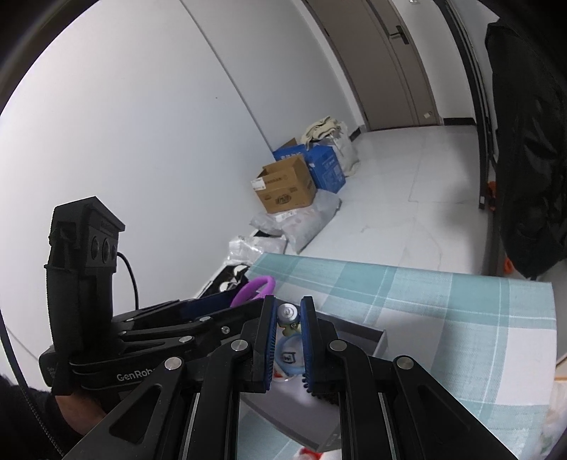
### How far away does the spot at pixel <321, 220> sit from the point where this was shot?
42.2 inches

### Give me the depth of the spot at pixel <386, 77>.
59.1 inches

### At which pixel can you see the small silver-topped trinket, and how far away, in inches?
<287, 315>, 4.6 inches

